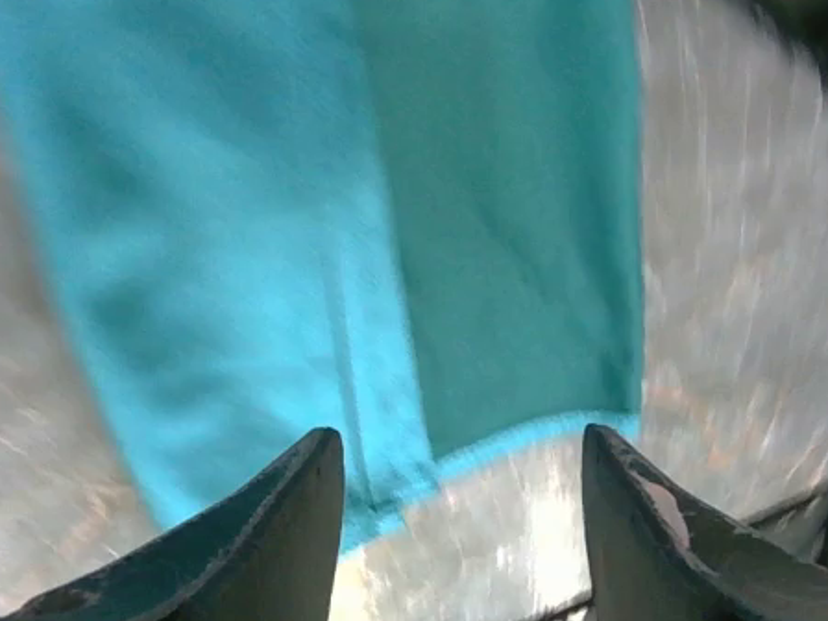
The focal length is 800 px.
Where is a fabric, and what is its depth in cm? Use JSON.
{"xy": [311, 82], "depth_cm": 19.6}
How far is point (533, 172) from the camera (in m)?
0.23
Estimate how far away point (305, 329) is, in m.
0.22
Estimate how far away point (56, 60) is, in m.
0.17
